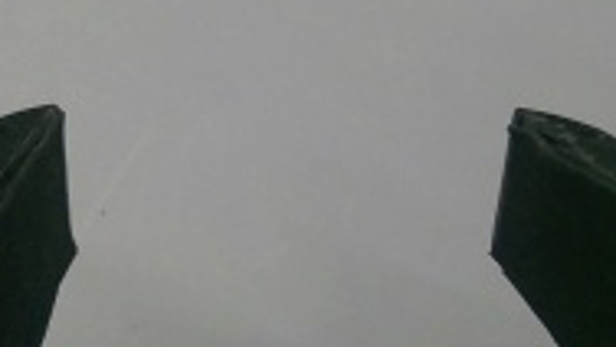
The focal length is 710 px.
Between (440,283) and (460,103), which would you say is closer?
(440,283)

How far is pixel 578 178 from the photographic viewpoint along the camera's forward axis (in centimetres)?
8.8

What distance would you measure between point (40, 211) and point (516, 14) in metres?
0.227

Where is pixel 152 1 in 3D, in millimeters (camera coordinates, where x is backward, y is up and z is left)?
(-289, 72, 65)

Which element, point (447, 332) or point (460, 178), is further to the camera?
point (460, 178)

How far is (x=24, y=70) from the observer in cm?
25.8

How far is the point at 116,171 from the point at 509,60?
0.139 m

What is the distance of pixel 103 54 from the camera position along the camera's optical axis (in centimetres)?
26.4

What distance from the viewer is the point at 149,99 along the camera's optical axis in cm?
24.4

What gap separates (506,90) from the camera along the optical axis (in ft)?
0.796

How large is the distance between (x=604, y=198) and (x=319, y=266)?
0.114 metres

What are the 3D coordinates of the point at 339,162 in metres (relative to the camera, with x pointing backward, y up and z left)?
(-0.220, 0.004, -0.009)

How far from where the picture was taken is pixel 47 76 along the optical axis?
25.4 cm

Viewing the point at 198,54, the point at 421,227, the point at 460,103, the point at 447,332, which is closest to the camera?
the point at 447,332

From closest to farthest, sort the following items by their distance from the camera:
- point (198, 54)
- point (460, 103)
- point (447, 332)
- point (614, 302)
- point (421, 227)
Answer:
point (614, 302)
point (447, 332)
point (421, 227)
point (460, 103)
point (198, 54)

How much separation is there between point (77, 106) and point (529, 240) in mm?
183

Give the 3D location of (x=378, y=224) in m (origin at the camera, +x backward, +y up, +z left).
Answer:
(-0.202, -0.014, -0.019)

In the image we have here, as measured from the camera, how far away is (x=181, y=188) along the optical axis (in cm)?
21.3

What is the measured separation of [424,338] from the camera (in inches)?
6.94

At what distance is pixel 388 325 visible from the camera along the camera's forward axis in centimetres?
17.9

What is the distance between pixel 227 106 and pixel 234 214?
49 mm

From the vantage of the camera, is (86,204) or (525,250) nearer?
(525,250)

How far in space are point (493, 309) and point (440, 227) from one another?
1.10 inches
